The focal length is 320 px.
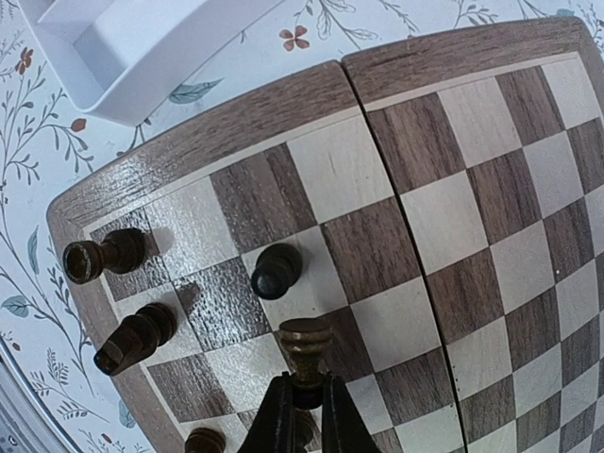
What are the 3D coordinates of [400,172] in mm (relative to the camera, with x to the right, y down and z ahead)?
(34, -18, 108)

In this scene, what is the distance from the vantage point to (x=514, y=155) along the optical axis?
0.106m

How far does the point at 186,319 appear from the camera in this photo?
114 mm

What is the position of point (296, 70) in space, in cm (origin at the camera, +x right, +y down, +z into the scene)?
(-0.3, -6.8, 13.1)

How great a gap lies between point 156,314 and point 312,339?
60 millimetres

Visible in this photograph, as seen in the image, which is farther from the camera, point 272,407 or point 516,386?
point 516,386

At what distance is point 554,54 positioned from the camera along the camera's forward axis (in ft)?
0.335

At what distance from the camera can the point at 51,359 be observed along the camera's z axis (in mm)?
145

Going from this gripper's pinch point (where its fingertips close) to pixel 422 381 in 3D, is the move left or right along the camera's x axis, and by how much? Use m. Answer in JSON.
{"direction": "right", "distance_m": 0.046}

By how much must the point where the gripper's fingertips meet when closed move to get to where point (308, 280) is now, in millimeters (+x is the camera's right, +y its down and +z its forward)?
(0, -33, 18)

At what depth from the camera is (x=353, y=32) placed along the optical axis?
0.425 feet

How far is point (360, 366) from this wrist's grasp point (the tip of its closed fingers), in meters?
0.028

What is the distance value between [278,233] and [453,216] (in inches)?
2.48

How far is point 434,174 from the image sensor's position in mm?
107

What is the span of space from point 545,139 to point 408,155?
2.59 inches

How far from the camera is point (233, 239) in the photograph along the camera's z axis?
111mm

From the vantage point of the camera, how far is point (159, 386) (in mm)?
117

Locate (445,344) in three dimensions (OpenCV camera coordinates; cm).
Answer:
(5.5, 4.7, 11.1)

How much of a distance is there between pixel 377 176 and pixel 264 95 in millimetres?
49

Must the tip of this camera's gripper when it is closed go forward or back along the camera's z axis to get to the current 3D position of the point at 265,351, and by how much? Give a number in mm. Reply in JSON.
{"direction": "forward", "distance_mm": 20}

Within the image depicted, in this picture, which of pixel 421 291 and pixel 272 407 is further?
pixel 421 291

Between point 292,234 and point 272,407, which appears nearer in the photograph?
point 272,407

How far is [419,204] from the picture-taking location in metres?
0.108

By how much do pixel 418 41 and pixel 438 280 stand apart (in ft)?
0.297

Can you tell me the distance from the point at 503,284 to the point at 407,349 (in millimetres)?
46
